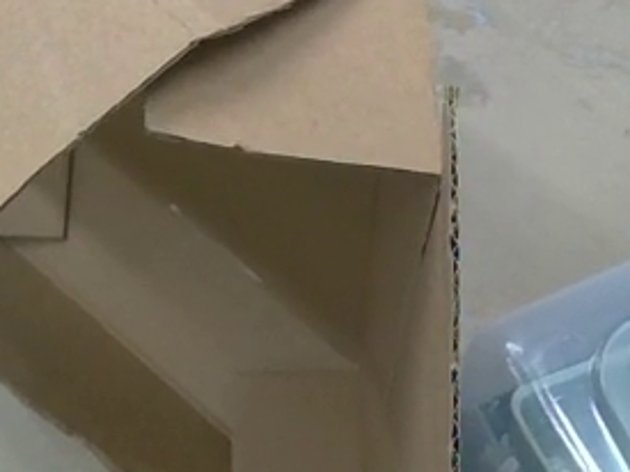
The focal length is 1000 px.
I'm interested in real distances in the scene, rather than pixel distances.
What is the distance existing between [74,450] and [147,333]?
6.3 centimetres

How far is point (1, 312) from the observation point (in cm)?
48.7

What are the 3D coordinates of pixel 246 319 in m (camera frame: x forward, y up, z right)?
(0.485, -0.041, -0.031)

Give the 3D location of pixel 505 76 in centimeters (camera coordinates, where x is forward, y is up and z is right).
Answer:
(56.5, 8.9, 10.8)

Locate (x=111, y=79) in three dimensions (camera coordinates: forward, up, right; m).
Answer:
(0.190, 0.027, -0.035)

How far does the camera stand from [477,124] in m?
0.547

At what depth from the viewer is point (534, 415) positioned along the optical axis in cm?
24.4

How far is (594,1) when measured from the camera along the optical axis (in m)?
0.594

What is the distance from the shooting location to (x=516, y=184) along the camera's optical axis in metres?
0.528

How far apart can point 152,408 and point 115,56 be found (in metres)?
0.294

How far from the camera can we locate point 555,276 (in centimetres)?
49.9

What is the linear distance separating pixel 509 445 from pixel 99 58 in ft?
0.447

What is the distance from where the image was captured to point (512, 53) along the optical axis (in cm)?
57.3

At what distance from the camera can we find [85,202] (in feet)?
1.695

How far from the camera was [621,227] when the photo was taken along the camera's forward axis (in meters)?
0.514
